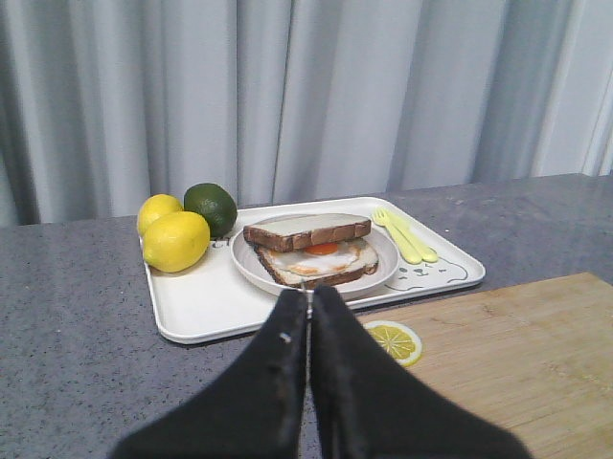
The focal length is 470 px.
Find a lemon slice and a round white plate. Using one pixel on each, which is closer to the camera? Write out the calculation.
Lemon slice: pixel (397, 338), depth ~ 42.2 cm
Round white plate: pixel (245, 260), depth ~ 56.9 cm
Comparison: 42.2 < 56.9
Answer: lemon slice
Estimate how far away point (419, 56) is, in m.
0.775
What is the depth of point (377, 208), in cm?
73.2
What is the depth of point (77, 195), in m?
0.676
